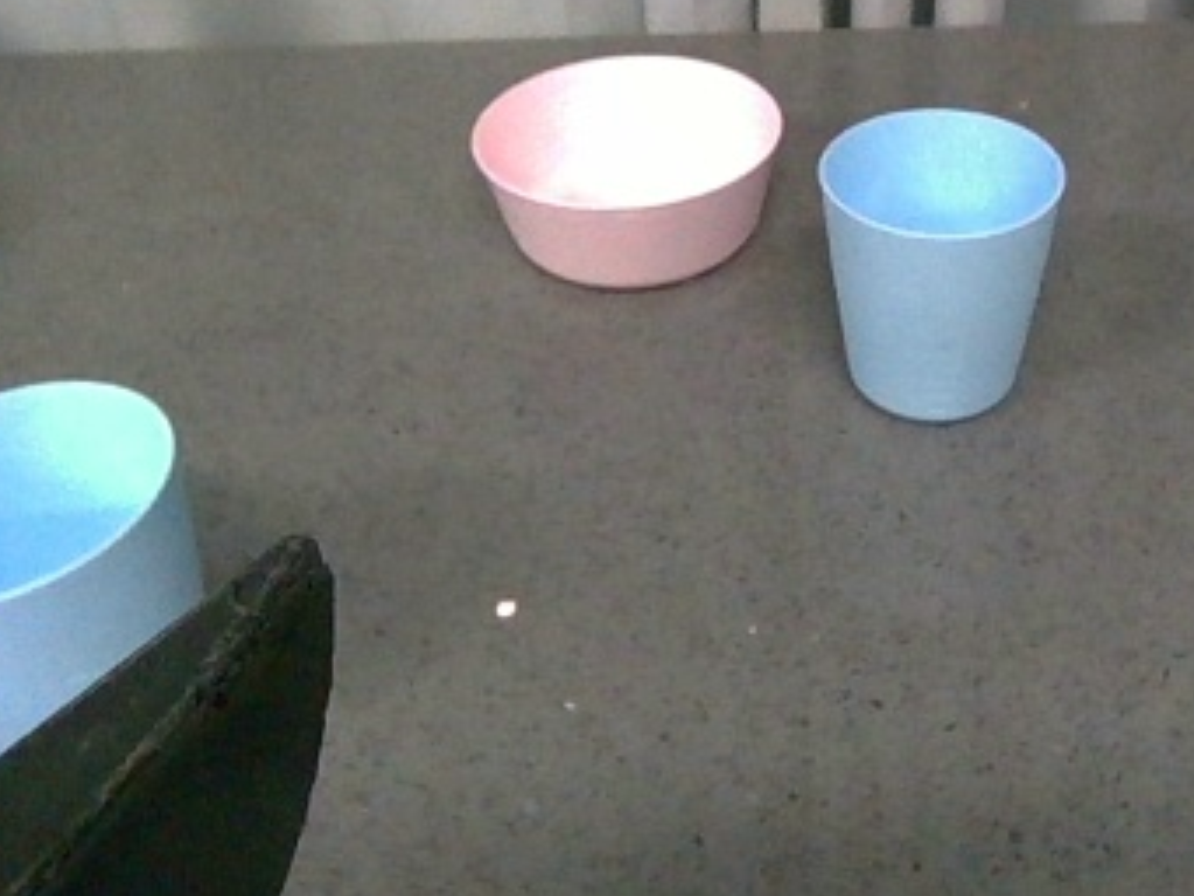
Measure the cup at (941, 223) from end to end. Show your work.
Real span ≈ 10.3 cm
Edges: (941, 110), (941, 421)
Span in the image = 421 - 110 = 311 px
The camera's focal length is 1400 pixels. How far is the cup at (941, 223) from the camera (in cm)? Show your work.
Distance = focal length × real span / span in the image = 1400 × 10.3 / 311 = 46.4 cm
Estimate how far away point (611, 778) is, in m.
0.34
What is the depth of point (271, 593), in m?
0.09
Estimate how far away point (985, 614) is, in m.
0.39
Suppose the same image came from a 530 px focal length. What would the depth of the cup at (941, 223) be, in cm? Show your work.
Distance = focal length × real span / span in the image = 530 × 10.3 / 311 = 17.6 cm
